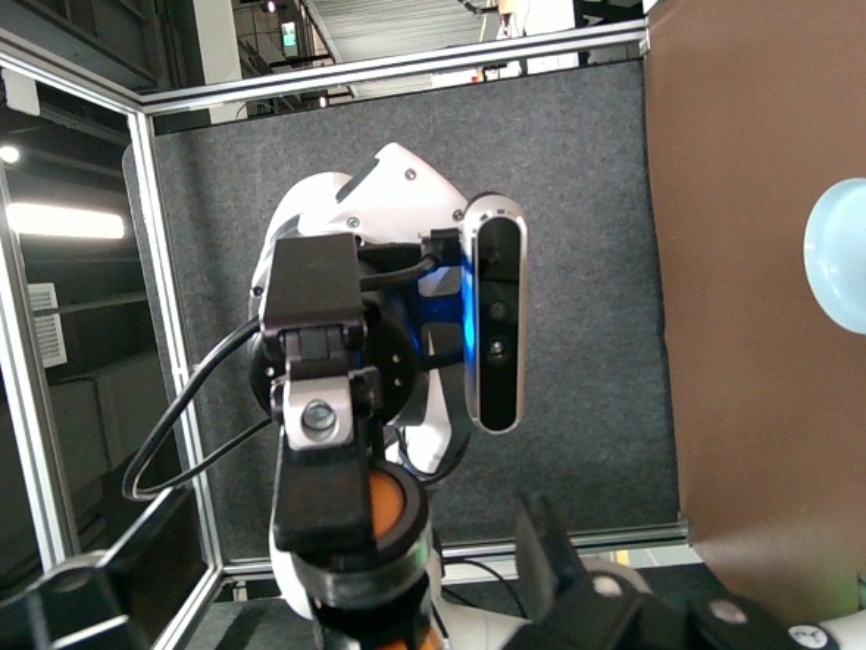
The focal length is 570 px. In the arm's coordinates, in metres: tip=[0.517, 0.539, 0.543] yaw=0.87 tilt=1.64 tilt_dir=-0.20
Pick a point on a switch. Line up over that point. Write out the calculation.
Switch: pixel (388, 500)
Where the gripper would land: (365, 506)
Gap right in the picture ≈ 0.015 m
Gap up in the picture ≈ -0.012 m
Picture right, in the arm's axes = (cos(yaw), sin(yaw)) = (cos(0.87), sin(0.87)) = (0.645, 0.764)
Picture up, in the arm's axes = (-sin(yaw), cos(yaw)) = (-0.764, 0.645)
Move = gap right × picture right + gap up × picture up = 0.015 × (0.645, 0.764) + (-0.012) × (-0.764, 0.645) = (0.019, 0.004) m
Goal = tip + move = (0.517, 0.539) + (0.019, 0.004) = (0.536, 0.543) m
Length of the move = √(0.019² + 0.004²) = 0.019 m
Lined up to begin with (within 0.02 m)? 0.019 < 0.02, so yes
